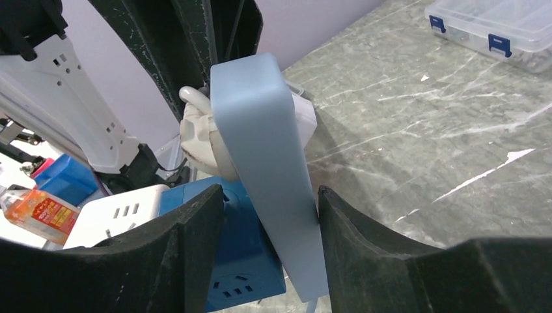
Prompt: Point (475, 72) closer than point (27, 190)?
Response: Yes.

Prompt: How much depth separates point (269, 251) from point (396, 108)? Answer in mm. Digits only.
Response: 255

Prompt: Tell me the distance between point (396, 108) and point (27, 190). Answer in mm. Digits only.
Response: 809

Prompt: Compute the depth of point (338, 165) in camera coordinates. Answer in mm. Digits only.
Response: 384

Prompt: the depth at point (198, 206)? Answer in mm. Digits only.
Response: 108

